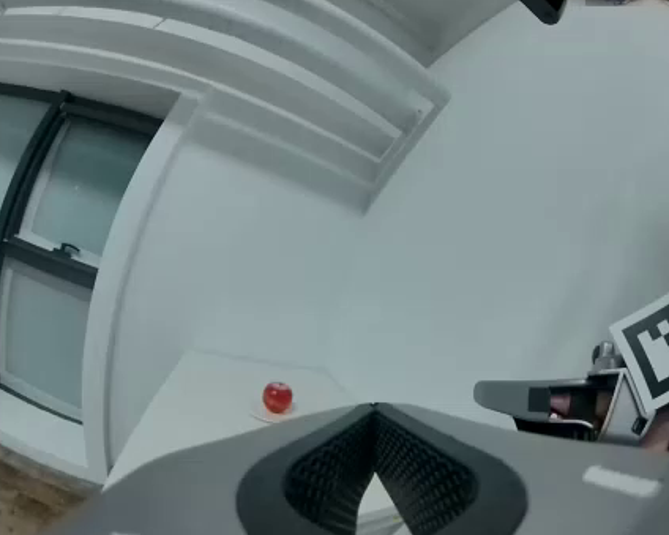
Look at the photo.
Q1. depth of the apple located at (278,398)
Use cm.
A1. 56.1

Q2. Does point (597,264) sit beyond the 10cm mark from the camera?
A2. Yes.

Q3. What distance separates point (450,175) from the camera in cm?
A3. 72.2

Q4. If I'm looking through this camera, how far away is point (355,267) in cm?
A4. 116.9

Q5. If I'm looking through this camera, how far away is point (245,291) in cm?
A5. 99.9

Q6. How far would I have to move to get from the apple located at (278,398) to point (450,175) in a straight line in cm?
A6. 85.5

